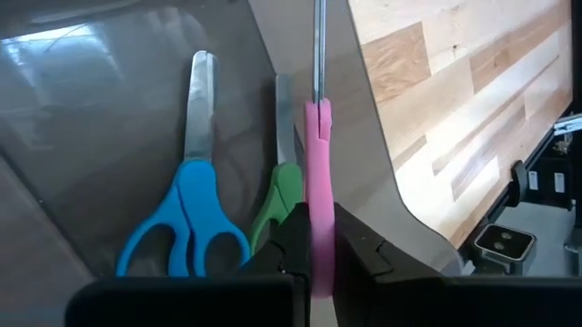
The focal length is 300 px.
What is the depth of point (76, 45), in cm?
11.2
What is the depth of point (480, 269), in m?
0.30
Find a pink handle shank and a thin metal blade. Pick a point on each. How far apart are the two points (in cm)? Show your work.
Pink handle shank: pixel (318, 119), depth: about 10.4 cm
Thin metal blade: pixel (198, 140), depth: about 13.4 cm
Offset across the image: about 5.2 cm
Depth offset = 13.4 - 10.4 = 3.0 cm
Distance = sqrt(offset across the image^2 + depth offset^2) = sqrt(5.2^2 + 3.0^2) = 6.0 cm
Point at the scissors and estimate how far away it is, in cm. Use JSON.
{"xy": [188, 212], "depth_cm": 13.2}
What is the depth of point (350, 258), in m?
0.07
